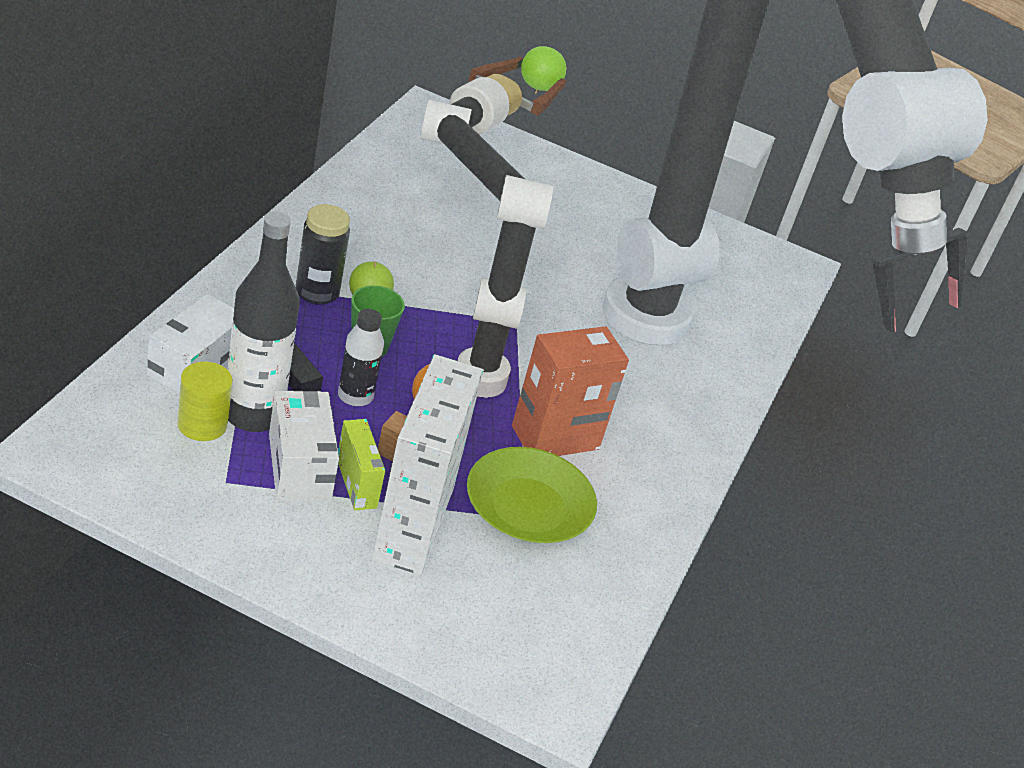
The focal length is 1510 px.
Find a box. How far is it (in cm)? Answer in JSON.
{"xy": [570, 390], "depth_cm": 189.1}
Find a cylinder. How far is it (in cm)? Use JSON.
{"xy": [204, 401], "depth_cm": 182.0}
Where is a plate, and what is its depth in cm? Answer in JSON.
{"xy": [532, 495], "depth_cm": 190.3}
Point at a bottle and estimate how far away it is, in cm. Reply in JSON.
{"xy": [263, 330], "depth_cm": 178.6}
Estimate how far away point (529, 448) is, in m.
1.937
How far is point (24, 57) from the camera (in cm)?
181.7
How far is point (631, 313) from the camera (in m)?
2.181
